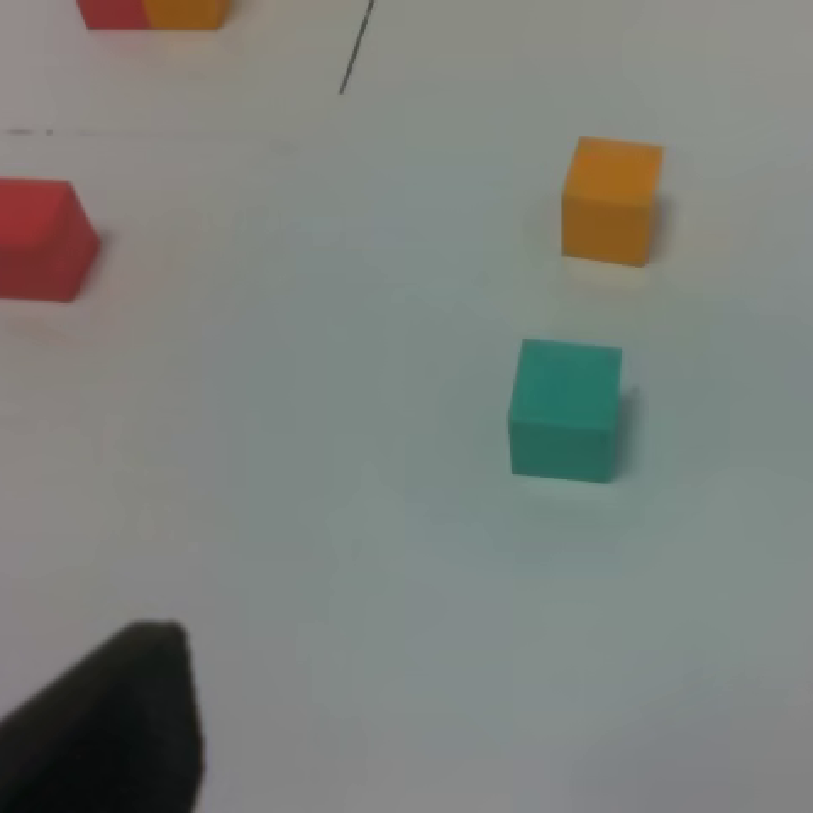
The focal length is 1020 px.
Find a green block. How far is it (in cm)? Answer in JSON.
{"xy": [566, 412], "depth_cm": 38.7}
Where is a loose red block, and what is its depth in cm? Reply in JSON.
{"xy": [34, 239], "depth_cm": 45.2}
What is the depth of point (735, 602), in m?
0.373
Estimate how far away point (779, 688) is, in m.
0.352
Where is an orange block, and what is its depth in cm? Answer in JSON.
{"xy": [613, 199], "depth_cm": 45.6}
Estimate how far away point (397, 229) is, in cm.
50.5
